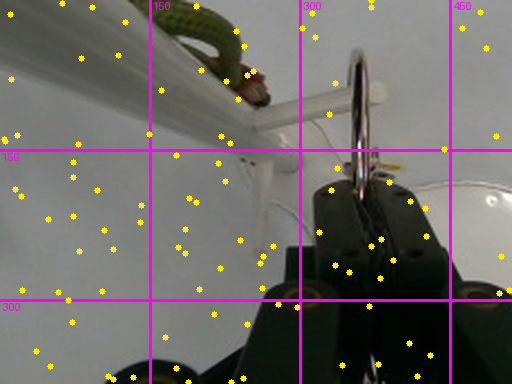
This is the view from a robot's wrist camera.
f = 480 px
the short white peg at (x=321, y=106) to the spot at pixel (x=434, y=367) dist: 79 mm
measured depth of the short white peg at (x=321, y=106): 132 mm
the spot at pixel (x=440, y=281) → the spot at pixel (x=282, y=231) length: 229 mm
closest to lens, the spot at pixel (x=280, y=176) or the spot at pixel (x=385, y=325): The spot at pixel (x=385, y=325)
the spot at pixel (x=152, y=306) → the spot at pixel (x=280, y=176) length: 123 mm
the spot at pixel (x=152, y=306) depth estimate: 327 mm
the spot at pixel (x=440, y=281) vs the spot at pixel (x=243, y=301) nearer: The spot at pixel (x=440, y=281)
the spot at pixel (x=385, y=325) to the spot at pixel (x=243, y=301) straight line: 237 mm
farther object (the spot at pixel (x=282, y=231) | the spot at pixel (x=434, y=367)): The spot at pixel (x=282, y=231)
